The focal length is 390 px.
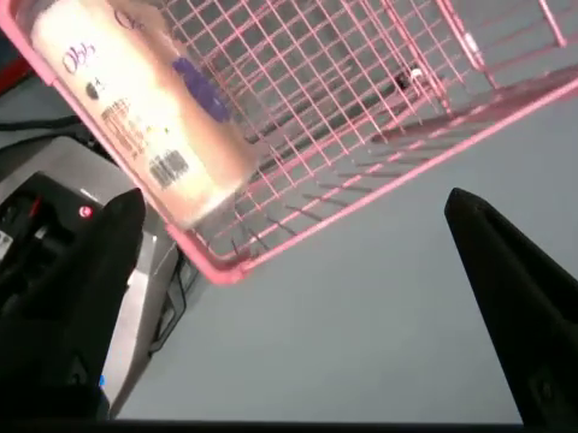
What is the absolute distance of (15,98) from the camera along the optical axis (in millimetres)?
952

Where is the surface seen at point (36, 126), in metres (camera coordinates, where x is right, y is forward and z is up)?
(-0.630, 0.939, 0.223)

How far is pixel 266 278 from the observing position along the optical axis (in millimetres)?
1017

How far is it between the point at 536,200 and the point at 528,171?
0.085 m

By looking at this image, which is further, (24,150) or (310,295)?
(310,295)

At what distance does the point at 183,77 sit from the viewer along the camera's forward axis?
1.033 ft

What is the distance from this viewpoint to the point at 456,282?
109.7 centimetres

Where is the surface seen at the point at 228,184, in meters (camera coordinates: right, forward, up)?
(-0.050, 0.313, 0.025)

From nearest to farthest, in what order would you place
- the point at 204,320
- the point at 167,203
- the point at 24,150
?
the point at 167,203, the point at 24,150, the point at 204,320

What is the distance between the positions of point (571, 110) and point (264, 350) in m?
1.016

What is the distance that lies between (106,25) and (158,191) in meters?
0.128

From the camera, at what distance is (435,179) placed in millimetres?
1041

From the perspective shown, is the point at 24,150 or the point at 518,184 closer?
the point at 24,150

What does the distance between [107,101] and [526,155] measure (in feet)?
3.600

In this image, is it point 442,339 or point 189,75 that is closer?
point 189,75

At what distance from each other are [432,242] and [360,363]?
1.283 ft

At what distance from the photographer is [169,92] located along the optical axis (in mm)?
300

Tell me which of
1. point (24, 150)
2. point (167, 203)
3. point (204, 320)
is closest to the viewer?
point (167, 203)

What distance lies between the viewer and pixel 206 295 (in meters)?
1.005

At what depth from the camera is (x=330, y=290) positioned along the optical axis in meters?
1.051

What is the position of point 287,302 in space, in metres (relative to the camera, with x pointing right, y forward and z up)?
(-0.011, 1.043, -0.229)

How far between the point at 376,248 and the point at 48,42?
882mm

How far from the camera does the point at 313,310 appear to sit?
1.060 metres
